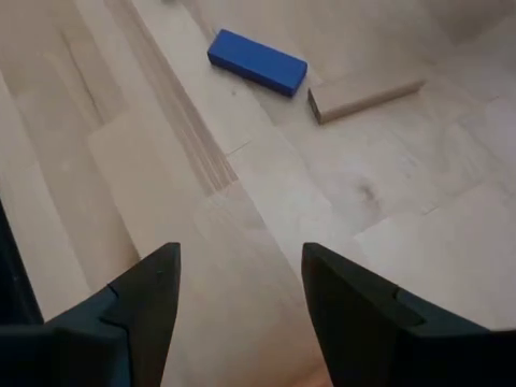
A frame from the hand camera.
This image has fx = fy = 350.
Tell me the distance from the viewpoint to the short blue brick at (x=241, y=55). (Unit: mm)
269 millimeters.
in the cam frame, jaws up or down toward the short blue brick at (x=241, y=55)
Up.
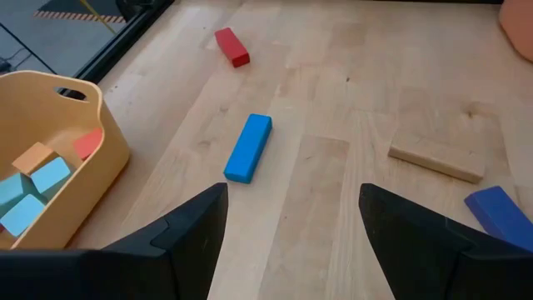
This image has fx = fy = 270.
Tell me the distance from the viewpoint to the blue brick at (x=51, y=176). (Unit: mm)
248 millimeters.
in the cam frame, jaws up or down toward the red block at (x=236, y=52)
Up.
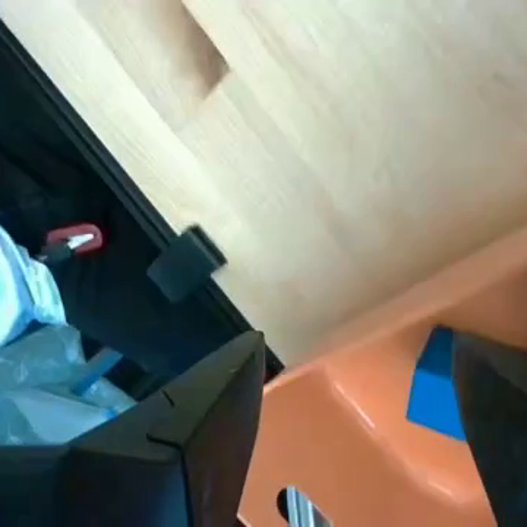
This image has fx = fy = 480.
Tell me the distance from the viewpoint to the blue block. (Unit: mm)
187 millimeters.
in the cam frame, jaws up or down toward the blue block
Down.
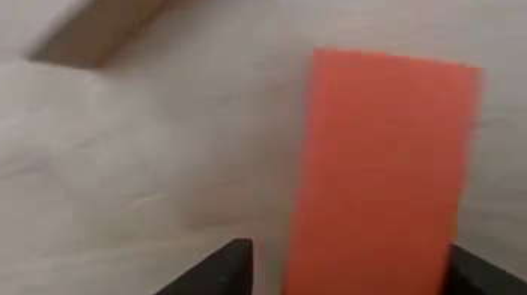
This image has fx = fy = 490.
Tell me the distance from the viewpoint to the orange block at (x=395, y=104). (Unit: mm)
89 millimeters.
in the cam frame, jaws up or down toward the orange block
Up.
